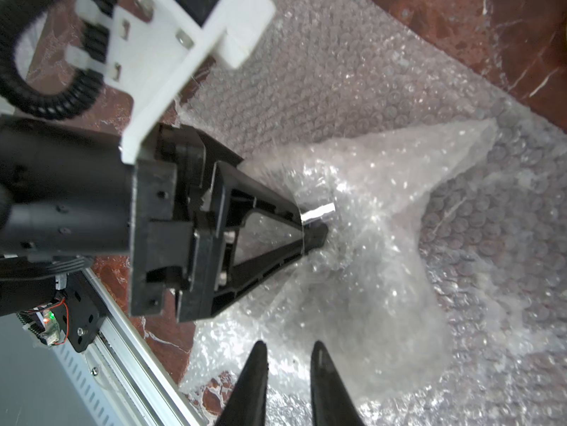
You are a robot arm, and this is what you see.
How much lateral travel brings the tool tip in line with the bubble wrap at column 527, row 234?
Right 6.2 inches.

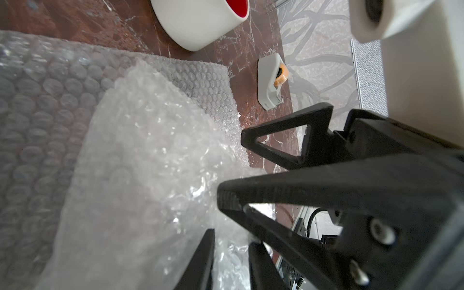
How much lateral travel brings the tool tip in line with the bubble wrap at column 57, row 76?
Left 4.7 inches.

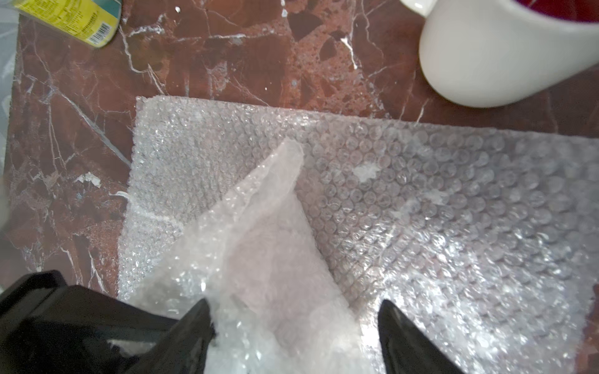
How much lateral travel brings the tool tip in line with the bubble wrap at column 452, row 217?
Right 4.4 inches.

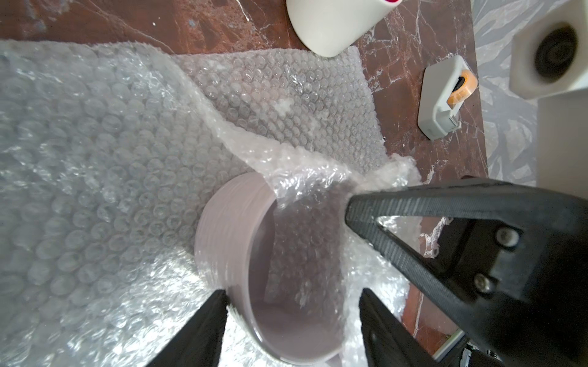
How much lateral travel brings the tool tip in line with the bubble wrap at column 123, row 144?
Left 4.4 inches.

